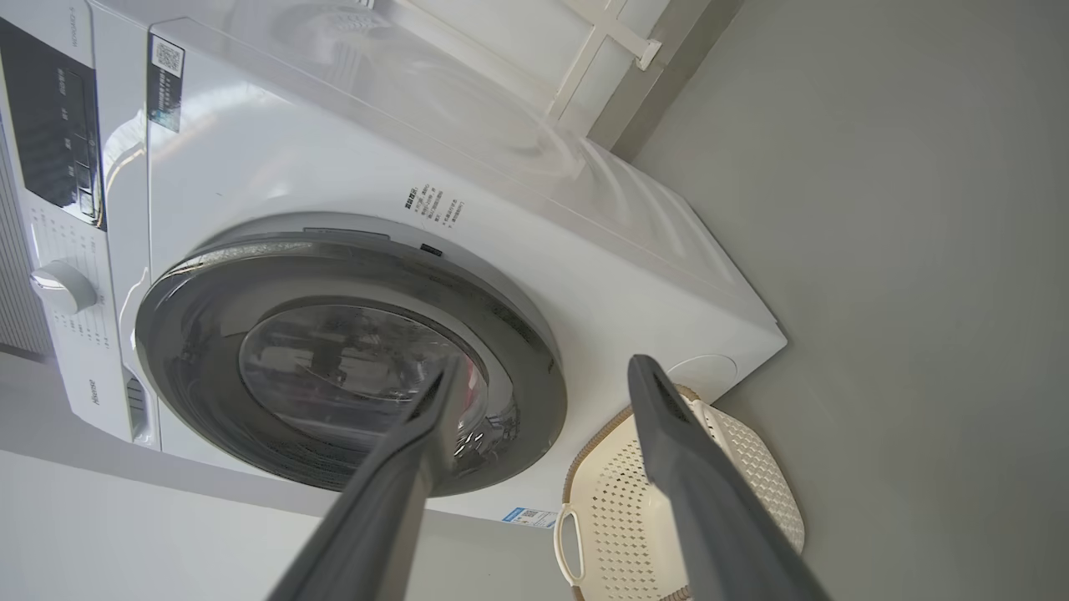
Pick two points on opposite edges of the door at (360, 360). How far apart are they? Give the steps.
Physical size ≈ 44.8 cm
Edge pixels: (138, 348), (561, 372)
Size in pixels = √((561 - 138)² + (372 - 348)²) = 424 px
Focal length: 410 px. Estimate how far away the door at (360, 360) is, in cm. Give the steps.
Distance from the camera = focal length × physical size / size in pixels = 410 × 44.8 / 424 = 43.3 cm
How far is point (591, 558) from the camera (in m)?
0.556
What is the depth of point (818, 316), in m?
0.507
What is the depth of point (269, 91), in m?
0.309
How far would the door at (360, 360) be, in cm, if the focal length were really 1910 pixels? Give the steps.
Distance from the camera = focal length × physical size / size in pixels = 1910 × 44.8 / 424 = 201.8 cm
